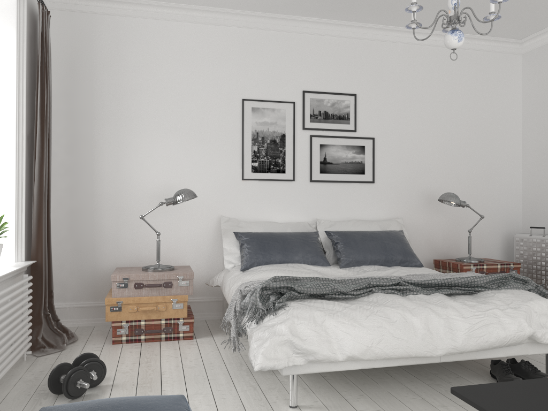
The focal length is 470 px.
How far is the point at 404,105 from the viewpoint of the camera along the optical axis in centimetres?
517

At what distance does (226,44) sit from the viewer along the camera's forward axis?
185 inches

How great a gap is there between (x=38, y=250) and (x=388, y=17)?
3.91m

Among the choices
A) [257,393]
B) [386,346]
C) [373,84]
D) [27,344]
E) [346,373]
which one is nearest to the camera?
[386,346]

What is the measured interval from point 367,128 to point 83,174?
2.89 metres

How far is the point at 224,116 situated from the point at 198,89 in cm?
36

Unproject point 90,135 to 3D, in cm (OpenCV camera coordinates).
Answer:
(-170, -65, 439)

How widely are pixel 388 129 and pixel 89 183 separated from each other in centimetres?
309

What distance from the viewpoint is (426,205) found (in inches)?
206

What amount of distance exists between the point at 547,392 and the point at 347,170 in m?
3.26

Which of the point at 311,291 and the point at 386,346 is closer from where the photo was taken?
the point at 386,346

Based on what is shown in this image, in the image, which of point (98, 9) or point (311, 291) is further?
point (98, 9)

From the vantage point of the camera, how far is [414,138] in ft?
17.0

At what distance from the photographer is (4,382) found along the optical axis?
293 cm

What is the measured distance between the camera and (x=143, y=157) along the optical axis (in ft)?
14.8

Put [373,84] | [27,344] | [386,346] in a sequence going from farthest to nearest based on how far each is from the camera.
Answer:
1. [373,84]
2. [27,344]
3. [386,346]

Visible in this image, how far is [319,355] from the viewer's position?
7.93 ft

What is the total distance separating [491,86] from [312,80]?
7.07 ft

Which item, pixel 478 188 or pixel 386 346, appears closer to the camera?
pixel 386 346

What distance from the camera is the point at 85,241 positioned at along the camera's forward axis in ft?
14.4

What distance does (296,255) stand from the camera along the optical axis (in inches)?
164

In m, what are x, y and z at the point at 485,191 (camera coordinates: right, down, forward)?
(2.41, -0.16, 5.41)

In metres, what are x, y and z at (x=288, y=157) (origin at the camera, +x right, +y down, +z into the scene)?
(0.15, -0.49, 4.84)
